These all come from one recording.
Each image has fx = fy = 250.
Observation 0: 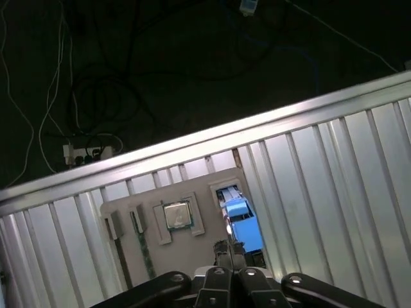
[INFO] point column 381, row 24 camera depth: 117 cm
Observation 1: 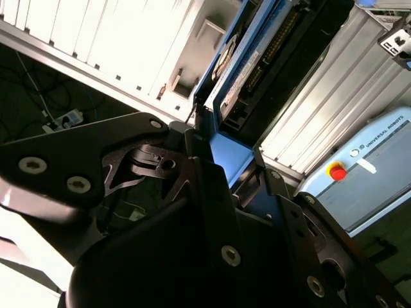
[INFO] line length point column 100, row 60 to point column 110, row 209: 129 cm
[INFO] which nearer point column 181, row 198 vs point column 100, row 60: point column 181, row 198
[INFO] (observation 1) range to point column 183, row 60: 44 cm
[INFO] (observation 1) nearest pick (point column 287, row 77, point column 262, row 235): point column 262, row 235
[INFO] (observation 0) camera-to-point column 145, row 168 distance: 36 cm
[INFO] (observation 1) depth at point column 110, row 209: 155 cm
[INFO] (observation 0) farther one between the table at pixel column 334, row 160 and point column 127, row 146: point column 127, row 146
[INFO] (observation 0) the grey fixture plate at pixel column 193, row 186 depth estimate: 36 cm
